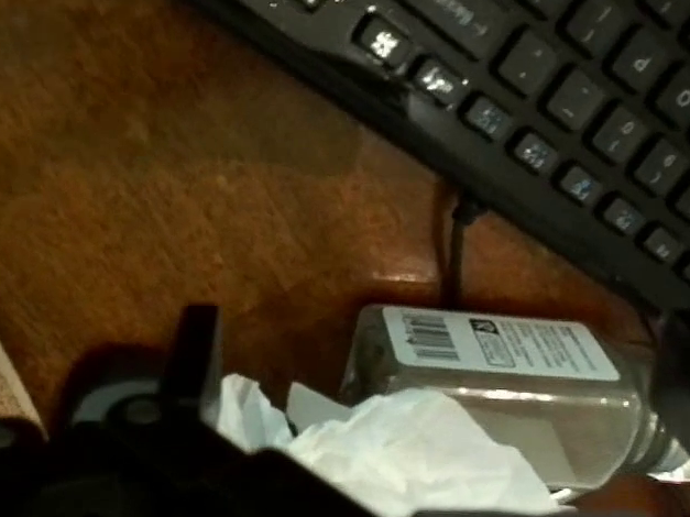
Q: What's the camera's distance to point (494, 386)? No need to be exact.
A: The depth is 24 centimetres.
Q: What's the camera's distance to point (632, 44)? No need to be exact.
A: The depth is 23 centimetres.
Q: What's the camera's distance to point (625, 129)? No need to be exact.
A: The depth is 24 centimetres.
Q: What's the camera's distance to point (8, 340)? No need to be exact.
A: The depth is 25 centimetres.
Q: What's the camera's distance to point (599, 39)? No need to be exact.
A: The depth is 22 centimetres.
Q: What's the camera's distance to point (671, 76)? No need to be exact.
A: The depth is 24 centimetres.
